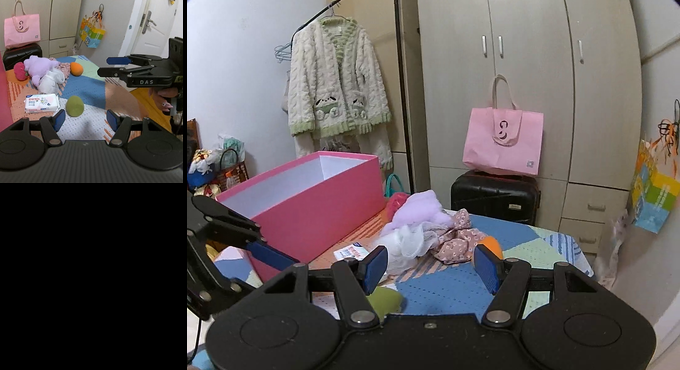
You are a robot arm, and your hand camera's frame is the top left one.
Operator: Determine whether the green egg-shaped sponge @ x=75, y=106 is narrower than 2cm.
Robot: no
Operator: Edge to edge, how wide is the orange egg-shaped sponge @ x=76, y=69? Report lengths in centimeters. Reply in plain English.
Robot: About 4.5cm.
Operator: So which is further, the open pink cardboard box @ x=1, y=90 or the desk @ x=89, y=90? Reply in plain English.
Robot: The more distant is the desk.
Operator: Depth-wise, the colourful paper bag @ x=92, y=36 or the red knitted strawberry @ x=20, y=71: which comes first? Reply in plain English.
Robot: The red knitted strawberry, I think.
